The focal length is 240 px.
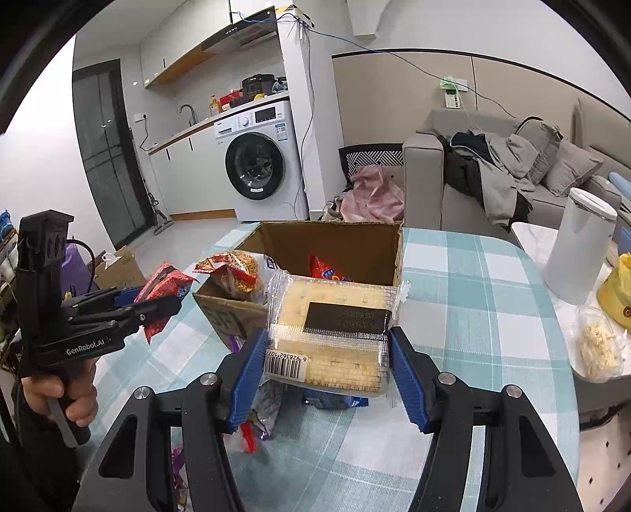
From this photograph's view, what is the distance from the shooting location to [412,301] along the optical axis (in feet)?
1.02

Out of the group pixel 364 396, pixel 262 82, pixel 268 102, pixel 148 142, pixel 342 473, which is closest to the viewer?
pixel 364 396

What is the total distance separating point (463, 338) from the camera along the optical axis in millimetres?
246

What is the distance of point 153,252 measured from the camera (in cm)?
174.7

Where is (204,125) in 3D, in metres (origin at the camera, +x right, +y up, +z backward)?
(-0.947, 1.143, -1.438)

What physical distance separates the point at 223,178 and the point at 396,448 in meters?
2.00

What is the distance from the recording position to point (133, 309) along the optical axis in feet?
0.47

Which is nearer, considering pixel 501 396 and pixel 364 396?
pixel 501 396

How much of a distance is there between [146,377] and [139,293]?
0.17 metres

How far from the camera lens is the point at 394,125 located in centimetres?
146.8

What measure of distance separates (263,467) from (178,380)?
0.16 meters

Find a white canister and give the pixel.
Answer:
(577,244)

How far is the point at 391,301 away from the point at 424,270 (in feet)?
0.87

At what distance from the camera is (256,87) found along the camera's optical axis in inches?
53.63

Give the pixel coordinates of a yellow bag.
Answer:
(619, 291)

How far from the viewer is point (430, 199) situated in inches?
40.61

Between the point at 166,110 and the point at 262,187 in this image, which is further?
the point at 166,110

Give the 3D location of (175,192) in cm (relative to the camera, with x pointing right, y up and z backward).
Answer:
(-152.6, 81.5, -200.7)

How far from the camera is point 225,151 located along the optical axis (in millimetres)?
1432
